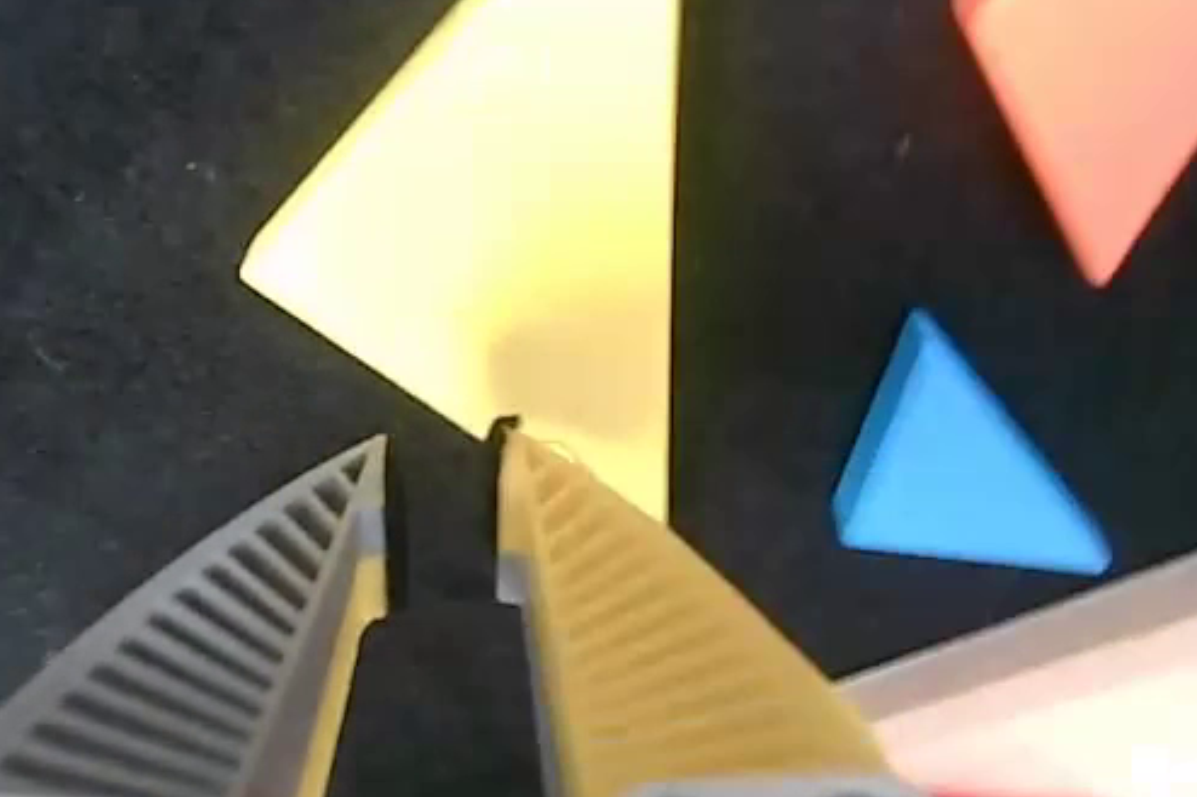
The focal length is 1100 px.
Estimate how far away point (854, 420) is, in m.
0.14
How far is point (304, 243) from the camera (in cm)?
12.9
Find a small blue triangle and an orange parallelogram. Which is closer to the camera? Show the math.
Small blue triangle: pixel (958, 476), depth ≈ 14.0 cm
Orange parallelogram: pixel (1115, 6), depth ≈ 10.3 cm
Comparison: 10.3 < 14.0
Answer: orange parallelogram
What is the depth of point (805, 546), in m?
0.15
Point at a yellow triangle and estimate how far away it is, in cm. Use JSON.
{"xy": [522, 221], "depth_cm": 12.5}
